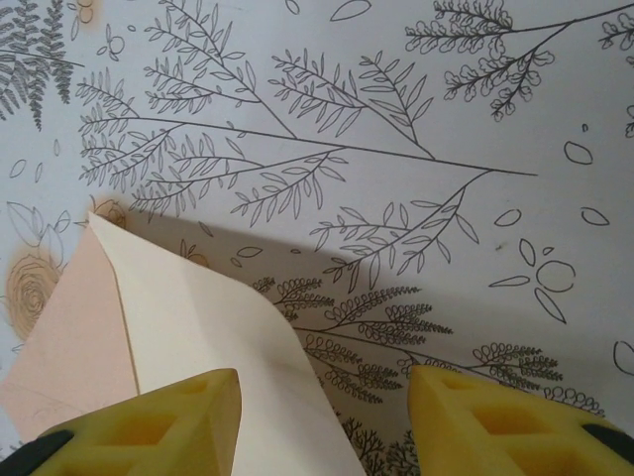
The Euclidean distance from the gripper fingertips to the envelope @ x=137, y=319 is 0.09 m.
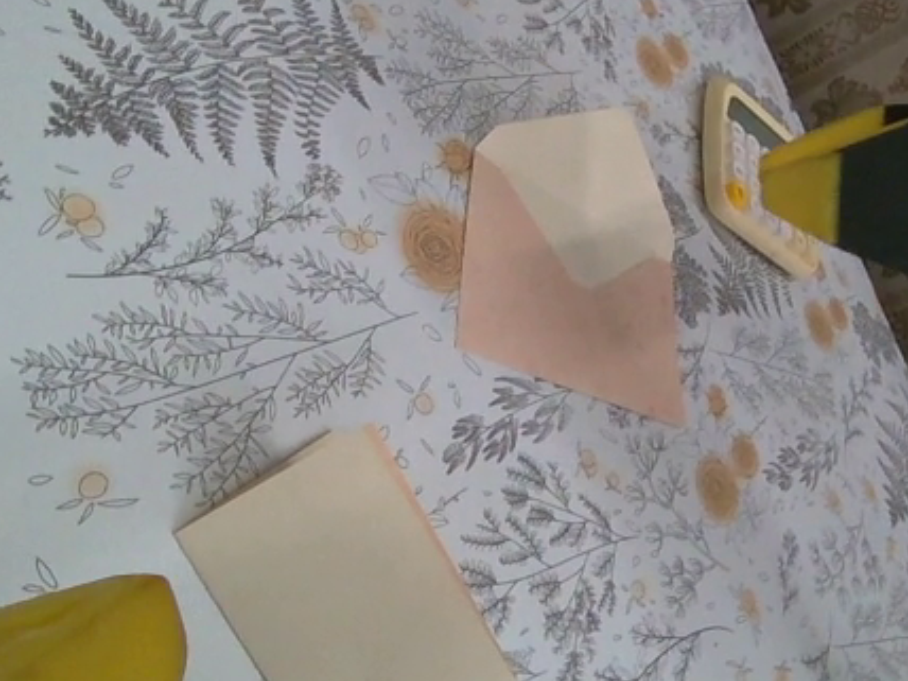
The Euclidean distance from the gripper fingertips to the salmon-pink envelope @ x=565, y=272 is 0.36 m.
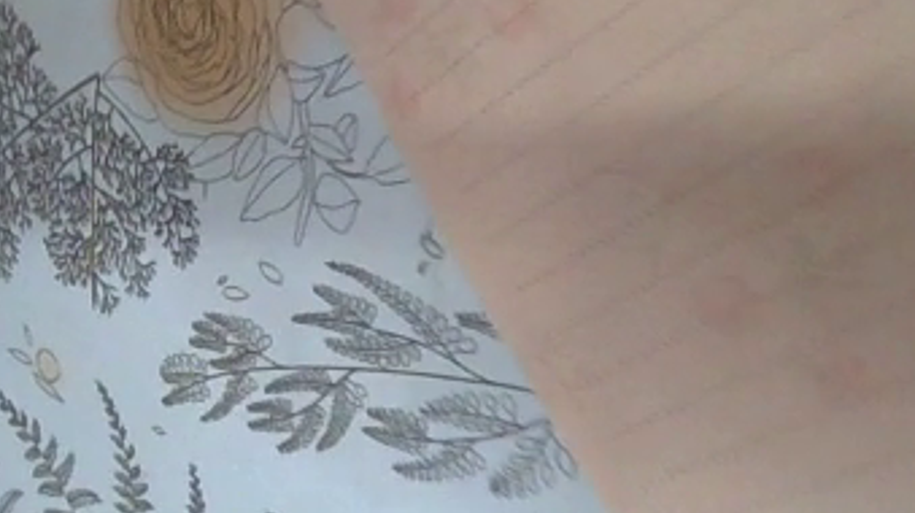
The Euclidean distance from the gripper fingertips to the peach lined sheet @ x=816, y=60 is 0.07 m.
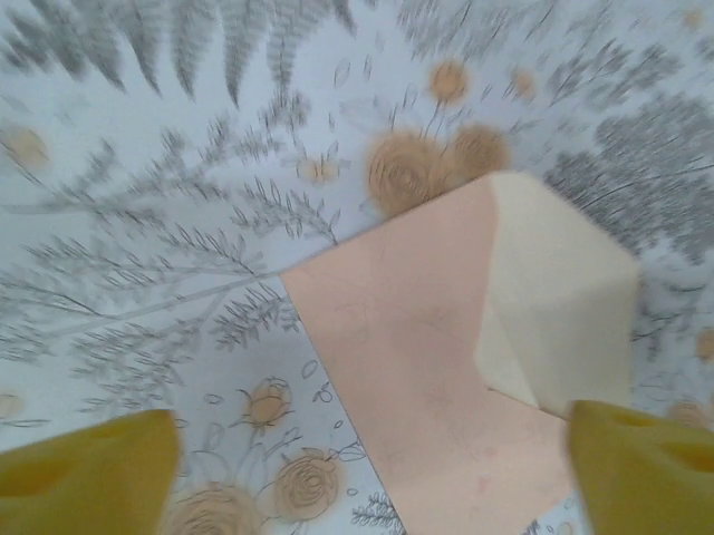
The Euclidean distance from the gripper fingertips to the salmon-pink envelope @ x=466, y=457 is 0.13 m.
